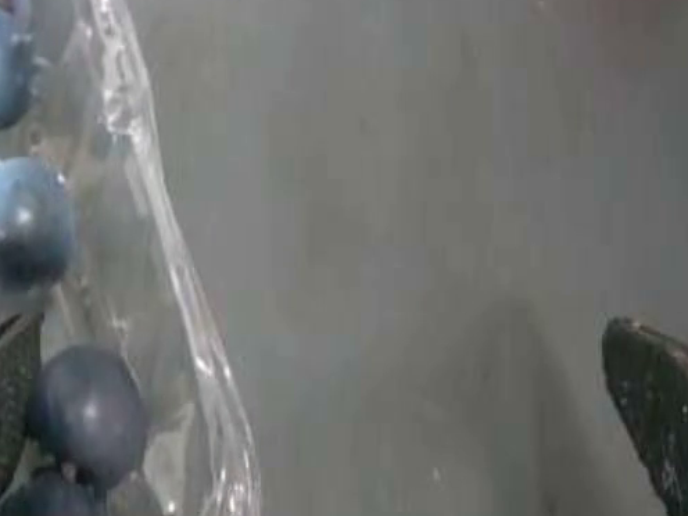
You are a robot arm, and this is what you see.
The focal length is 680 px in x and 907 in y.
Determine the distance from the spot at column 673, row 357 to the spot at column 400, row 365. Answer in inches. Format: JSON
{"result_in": 2.0}
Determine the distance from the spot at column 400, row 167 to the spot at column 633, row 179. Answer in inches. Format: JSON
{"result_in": 2.3}
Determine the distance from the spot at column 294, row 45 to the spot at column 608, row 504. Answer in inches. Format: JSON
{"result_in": 4.4}
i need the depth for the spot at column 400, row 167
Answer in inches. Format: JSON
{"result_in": 6.6}
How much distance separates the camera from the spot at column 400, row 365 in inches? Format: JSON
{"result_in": 5.5}
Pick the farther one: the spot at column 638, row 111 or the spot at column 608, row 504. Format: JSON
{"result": "spot at column 638, row 111"}
